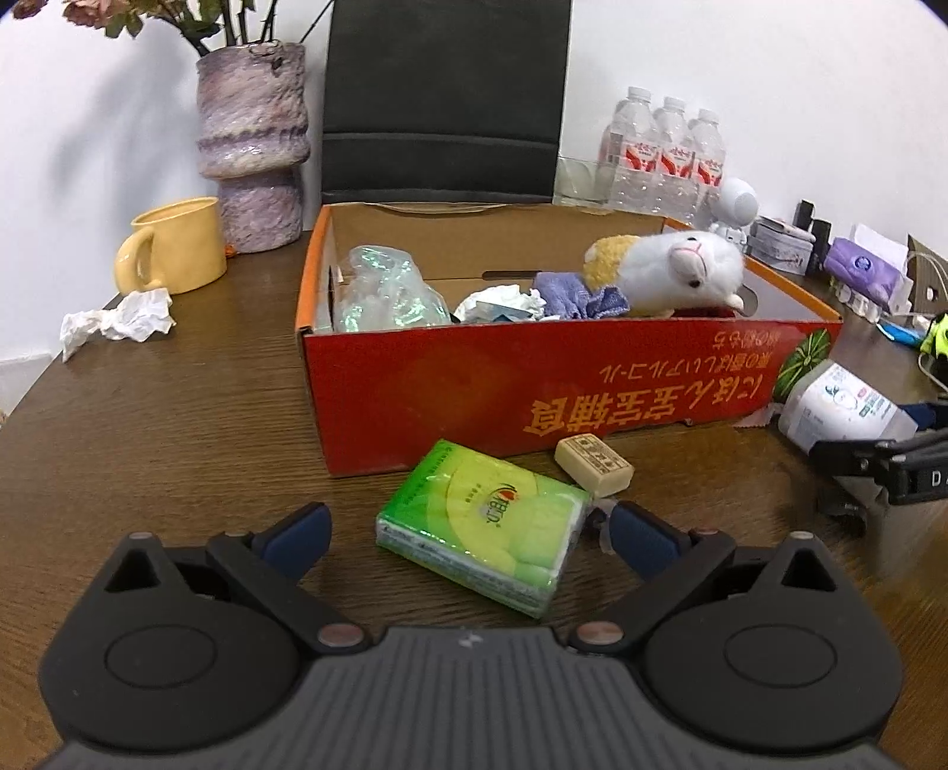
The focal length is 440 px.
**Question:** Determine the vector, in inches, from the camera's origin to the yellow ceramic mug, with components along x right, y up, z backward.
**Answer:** (-10.8, 5.3, -12.7)

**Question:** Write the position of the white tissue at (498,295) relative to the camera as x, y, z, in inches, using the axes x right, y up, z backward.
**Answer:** (0.6, 2.5, -10.8)

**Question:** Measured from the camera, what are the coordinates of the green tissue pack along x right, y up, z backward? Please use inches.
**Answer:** (0.3, -1.7, -5.8)

